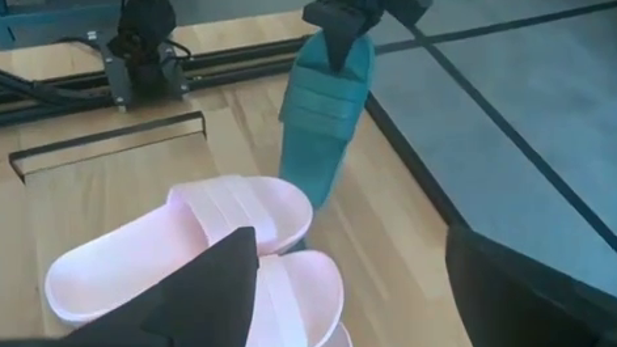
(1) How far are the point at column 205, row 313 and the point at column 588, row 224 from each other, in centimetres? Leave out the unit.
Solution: 215.0
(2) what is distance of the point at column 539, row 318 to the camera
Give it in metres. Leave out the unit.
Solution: 0.069
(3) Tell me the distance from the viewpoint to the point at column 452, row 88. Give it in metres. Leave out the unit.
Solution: 2.273
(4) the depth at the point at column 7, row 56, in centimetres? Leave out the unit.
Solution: 76.6
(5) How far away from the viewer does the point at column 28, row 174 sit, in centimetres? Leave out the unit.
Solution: 46.1
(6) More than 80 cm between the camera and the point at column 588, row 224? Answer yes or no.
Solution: yes
